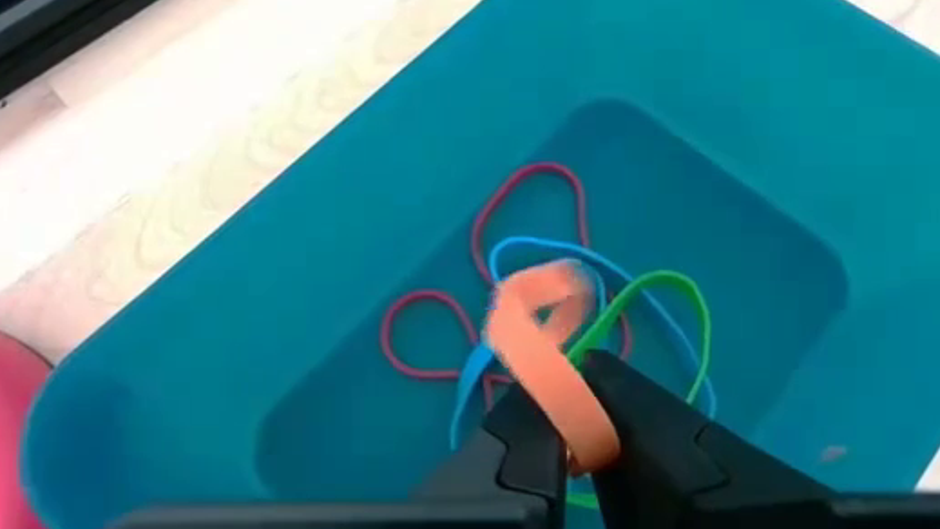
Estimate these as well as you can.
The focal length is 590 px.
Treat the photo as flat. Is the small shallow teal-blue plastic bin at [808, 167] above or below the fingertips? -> The small shallow teal-blue plastic bin at [808, 167] appears above the fingertips in the photo.
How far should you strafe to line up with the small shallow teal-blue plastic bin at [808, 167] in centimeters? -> About 7.6 centimeters to the right, I think.
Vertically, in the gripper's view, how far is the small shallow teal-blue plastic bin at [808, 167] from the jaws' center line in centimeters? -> Move 2.4 centimeters up.
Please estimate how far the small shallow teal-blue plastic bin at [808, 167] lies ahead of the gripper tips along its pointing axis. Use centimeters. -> 7.3 centimeters ahead.
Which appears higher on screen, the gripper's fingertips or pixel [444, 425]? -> The gripper's fingertips are higher in the camera image.
